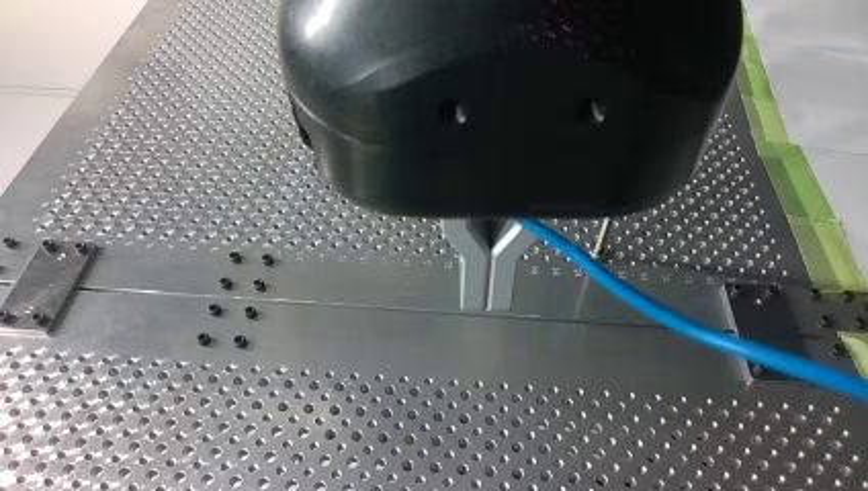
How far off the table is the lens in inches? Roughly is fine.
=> 17 inches.
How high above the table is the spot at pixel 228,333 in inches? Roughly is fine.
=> 0 inches.
